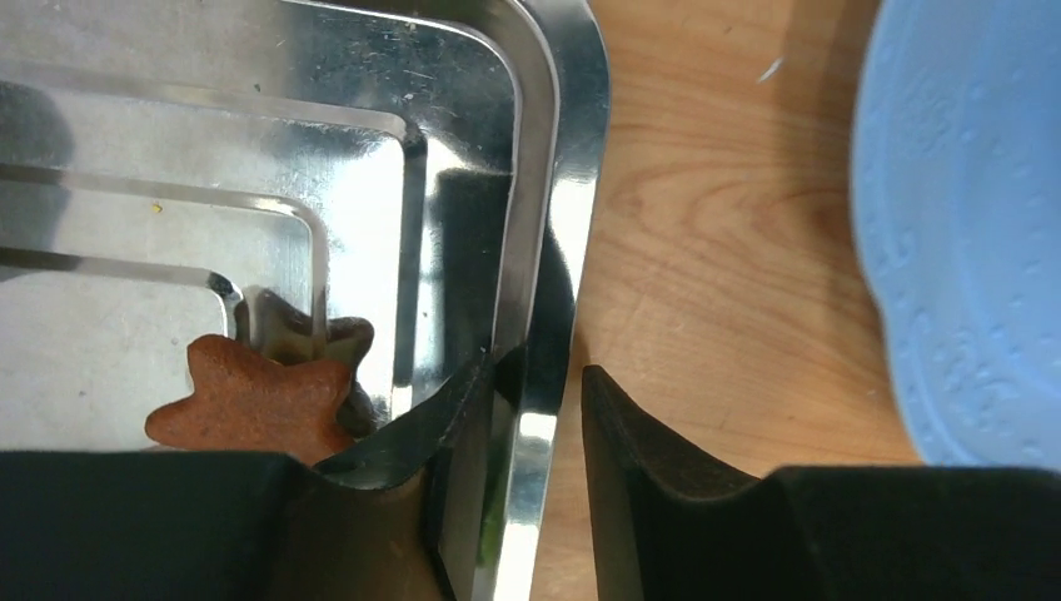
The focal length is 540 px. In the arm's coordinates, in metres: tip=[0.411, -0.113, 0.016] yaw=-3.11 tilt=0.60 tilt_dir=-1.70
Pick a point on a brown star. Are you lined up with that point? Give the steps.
Brown star: pixel (250, 401)
Where the gripper would land if it went straight down: (537, 373)
Gap right in the picture ≈ -0.071 m
Gap up in the picture ≈ -0.001 m
Picture right, in the arm's axes = (cos(yaw), sin(yaw)) = (cos(-3.11), sin(-3.11)) = (-1.000, -0.032)
Picture up, in the arm's axes = (-sin(yaw), cos(yaw)) = (0.032, -1.000)
Move = gap right × picture right + gap up × picture up = -0.071 × (-1.000, -0.032) + (-0.001) × (0.032, -1.000) = (0.071, 0.003) m
Target = tip + move = (0.411, -0.113) + (0.071, 0.003) = (0.482, -0.110) m
Distance to move = √(0.071² + 0.003²) = 0.071 m
Lined up (within 0.02 m)? 0.071 ≥ 0.02, so no
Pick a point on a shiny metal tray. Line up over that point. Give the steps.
Shiny metal tray: pixel (552, 188)
Where the gripper would land if it went straight down: (537, 373)
Gap right in the picture ≈ 0.003 m
Gap up in the picture ≈ 0.050 m
Picture right, in the arm's axes = (cos(yaw), sin(yaw)) = (cos(-3.11), sin(-3.11)) = (-1.000, -0.032)
Picture up, in the arm's axes = (-sin(yaw), cos(yaw)) = (0.032, -1.000)
Move = gap right × picture right + gap up × picture up = 0.003 × (-1.000, -0.032) + 0.050 × (0.032, -1.000) = (-0.001, -0.050) m
Target = tip + move = (0.411, -0.113) + (-0.001, -0.050) = (0.410, -0.163) m
Distance to move = √((-0.001)² + (-0.050)²) = 0.050 m
Lined up already (within 0.02 m)? 0.050 ≥ 0.02, so no
